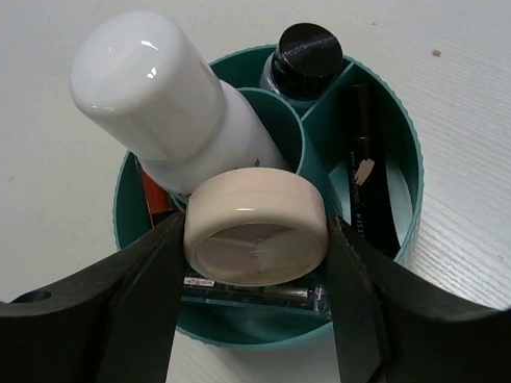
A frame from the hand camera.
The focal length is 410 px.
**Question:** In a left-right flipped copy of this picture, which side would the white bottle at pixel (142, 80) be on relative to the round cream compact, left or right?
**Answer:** right

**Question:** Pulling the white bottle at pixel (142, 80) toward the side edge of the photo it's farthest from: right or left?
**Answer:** right

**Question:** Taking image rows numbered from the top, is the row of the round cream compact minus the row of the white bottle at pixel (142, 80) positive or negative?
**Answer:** positive

